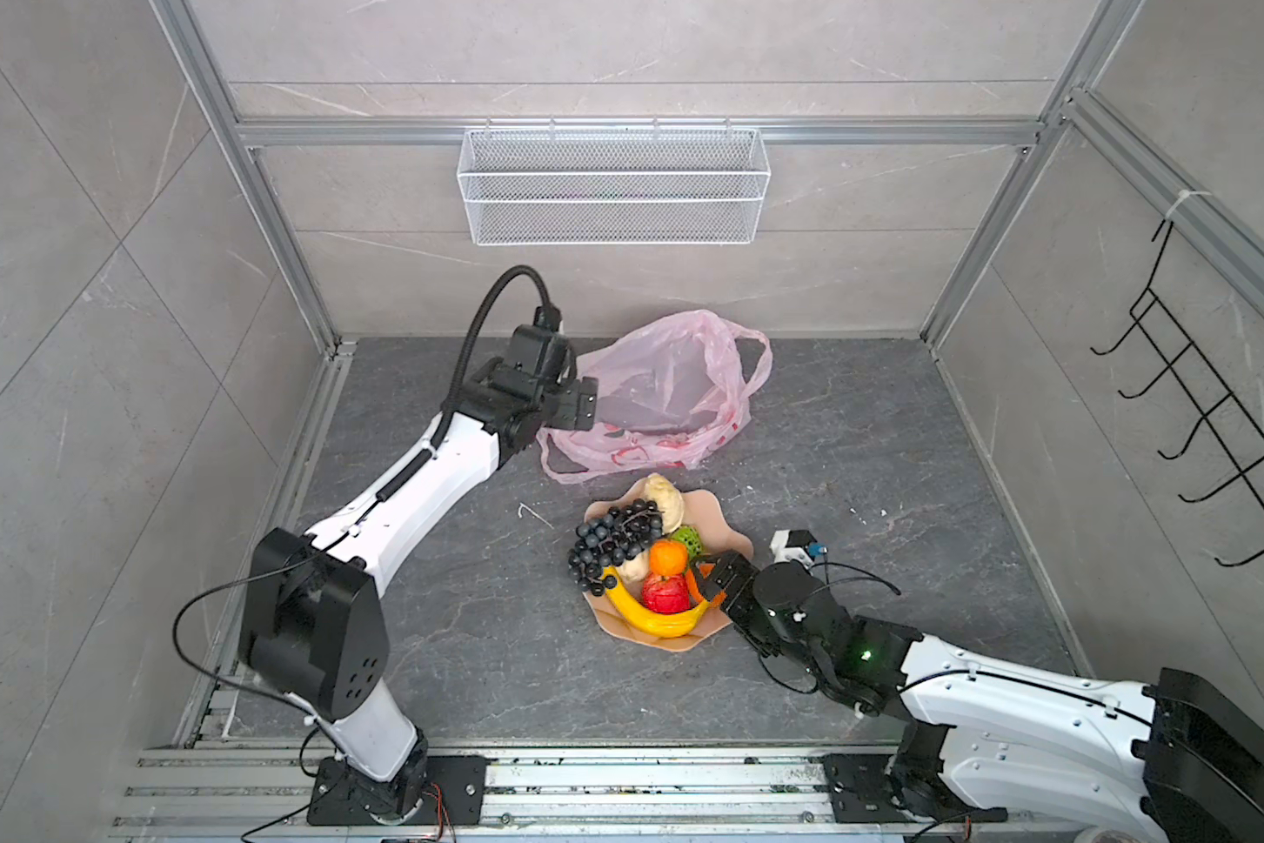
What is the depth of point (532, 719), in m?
0.802
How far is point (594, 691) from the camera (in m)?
0.824
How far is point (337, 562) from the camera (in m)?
0.461
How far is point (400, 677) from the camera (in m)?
0.835
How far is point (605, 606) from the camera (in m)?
0.854
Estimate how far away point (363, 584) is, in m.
0.443
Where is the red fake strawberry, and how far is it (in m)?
(664, 592), 0.832 m
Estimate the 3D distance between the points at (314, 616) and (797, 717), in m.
0.617
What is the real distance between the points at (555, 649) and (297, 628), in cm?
45.4
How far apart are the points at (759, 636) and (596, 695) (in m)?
0.243
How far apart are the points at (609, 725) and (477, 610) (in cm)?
23.7
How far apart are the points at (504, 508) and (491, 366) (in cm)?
38.3
